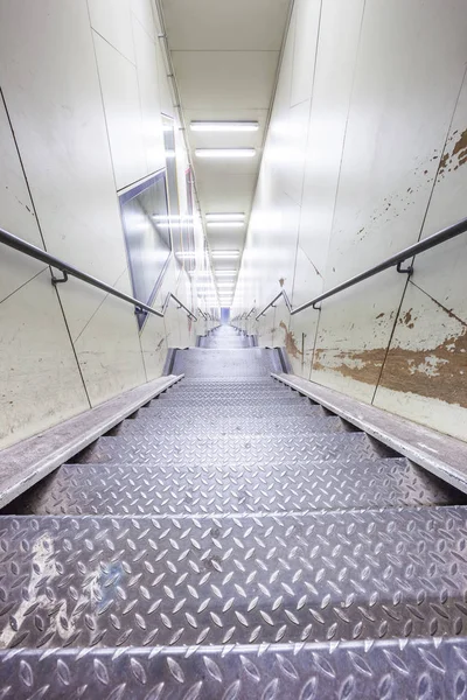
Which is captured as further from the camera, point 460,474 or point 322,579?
point 460,474

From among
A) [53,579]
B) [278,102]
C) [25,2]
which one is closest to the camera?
[53,579]

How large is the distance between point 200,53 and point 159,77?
4.06 ft

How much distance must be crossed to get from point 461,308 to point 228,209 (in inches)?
403

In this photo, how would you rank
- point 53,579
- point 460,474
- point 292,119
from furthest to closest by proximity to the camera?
1. point 292,119
2. point 460,474
3. point 53,579

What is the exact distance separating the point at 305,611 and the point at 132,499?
0.69m

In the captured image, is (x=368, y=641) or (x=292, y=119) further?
(x=292, y=119)

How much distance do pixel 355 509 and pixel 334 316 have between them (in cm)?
207

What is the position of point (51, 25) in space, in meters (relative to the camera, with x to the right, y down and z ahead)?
(-1.16, -2.07, 1.71)

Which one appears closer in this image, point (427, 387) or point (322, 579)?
point (322, 579)

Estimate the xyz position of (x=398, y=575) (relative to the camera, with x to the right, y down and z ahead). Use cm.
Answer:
(43, 59, 70)

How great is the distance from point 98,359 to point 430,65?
9.39 feet

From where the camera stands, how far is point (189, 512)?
987 millimetres

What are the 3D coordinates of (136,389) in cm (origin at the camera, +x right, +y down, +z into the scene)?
(-105, 42, 289)

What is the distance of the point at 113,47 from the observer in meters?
2.64

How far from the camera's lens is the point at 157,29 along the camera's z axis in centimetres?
416

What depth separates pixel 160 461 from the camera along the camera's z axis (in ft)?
4.46

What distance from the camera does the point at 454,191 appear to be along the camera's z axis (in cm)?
137

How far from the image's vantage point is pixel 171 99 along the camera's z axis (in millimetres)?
5145

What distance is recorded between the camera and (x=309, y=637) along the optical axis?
1.92 feet

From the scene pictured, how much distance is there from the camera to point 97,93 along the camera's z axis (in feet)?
7.48

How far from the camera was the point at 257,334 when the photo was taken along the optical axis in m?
8.34

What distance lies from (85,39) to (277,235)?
13.4 feet
